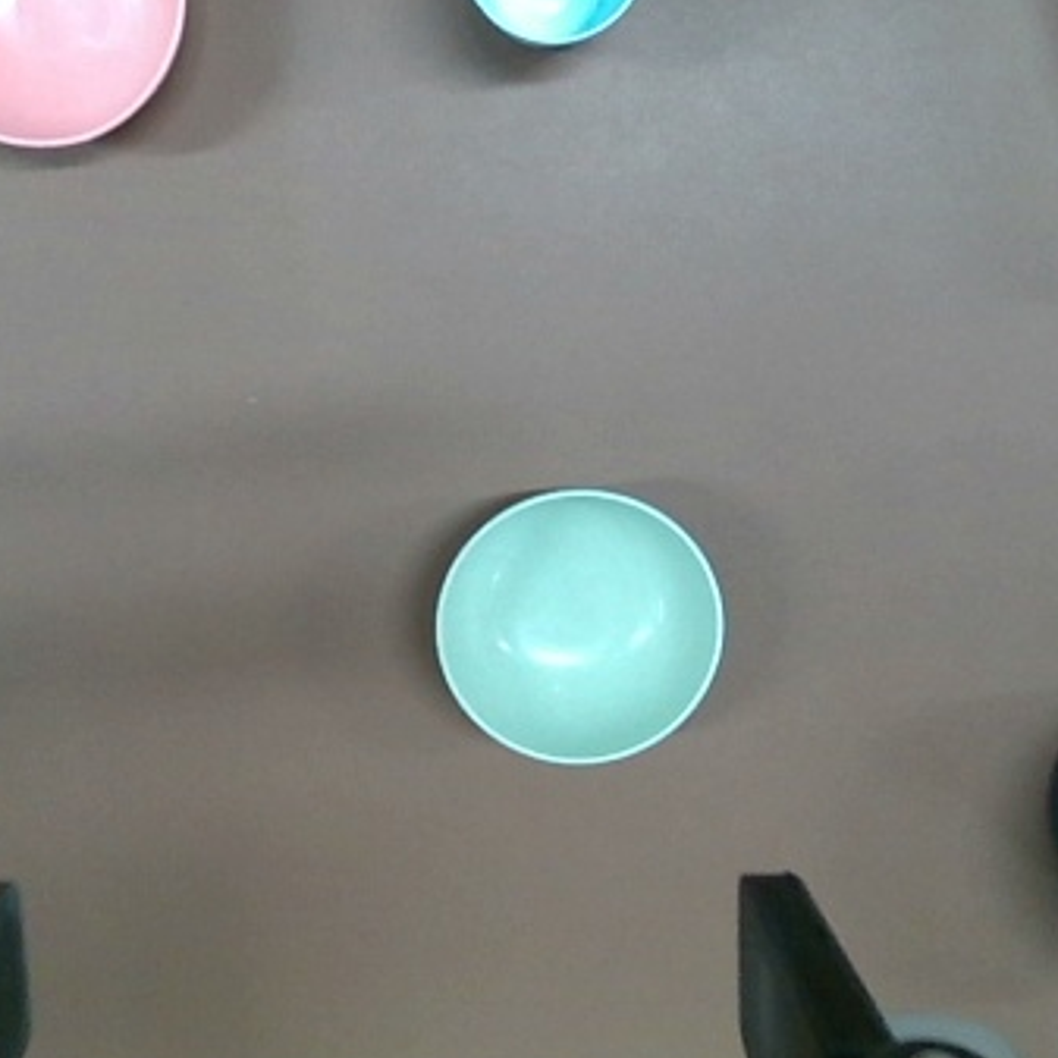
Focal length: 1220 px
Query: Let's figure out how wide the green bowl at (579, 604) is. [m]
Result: Looks like 0.136 m.
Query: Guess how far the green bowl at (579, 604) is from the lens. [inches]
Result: Depth: 24.3 in.
